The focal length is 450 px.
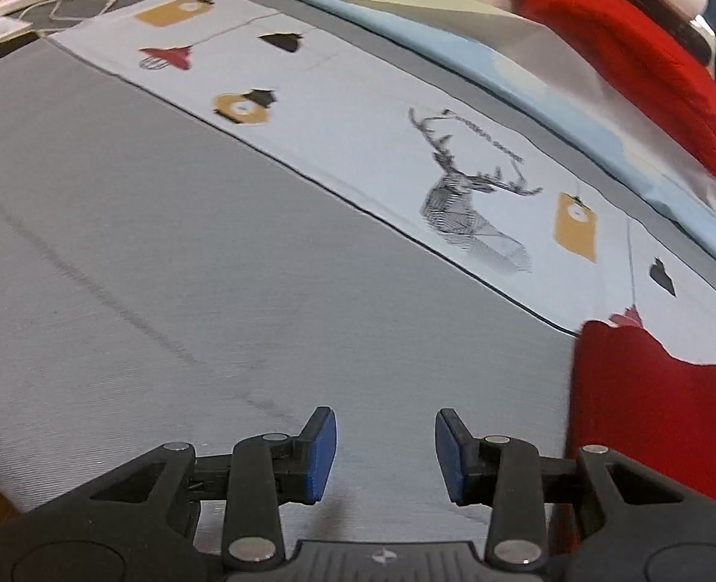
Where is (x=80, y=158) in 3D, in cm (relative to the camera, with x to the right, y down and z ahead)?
(-23.4, -11.2, 31.5)

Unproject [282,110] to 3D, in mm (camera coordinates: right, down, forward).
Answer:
(-79, -184, 431)

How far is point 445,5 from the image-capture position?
63.8cm

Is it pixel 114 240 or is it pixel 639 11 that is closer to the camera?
pixel 114 240

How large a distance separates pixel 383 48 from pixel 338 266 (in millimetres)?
440

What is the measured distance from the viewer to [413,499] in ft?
0.82

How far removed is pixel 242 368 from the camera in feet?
0.88

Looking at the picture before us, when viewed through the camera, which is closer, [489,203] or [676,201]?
[489,203]

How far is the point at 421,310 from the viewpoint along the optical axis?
339 millimetres

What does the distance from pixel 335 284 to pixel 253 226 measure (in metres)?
0.08

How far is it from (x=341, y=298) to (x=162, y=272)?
127 millimetres

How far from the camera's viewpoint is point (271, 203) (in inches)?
13.90

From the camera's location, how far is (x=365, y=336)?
310 millimetres

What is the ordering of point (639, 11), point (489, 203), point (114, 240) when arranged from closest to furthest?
point (114, 240) < point (489, 203) < point (639, 11)

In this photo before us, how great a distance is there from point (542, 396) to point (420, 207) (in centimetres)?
20.0

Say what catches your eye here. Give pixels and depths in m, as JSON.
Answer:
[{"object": "garment", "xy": [686, 437], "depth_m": 0.328}, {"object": "red cushion", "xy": [643, 54], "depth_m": 0.608}, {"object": "grey bed sheet", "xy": [157, 266], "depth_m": 0.288}, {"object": "printed white cloth", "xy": [461, 163], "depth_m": 0.480}, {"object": "light blue folded sheet", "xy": [582, 104], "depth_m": 0.713}]

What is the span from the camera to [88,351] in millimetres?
238

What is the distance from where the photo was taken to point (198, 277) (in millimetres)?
294
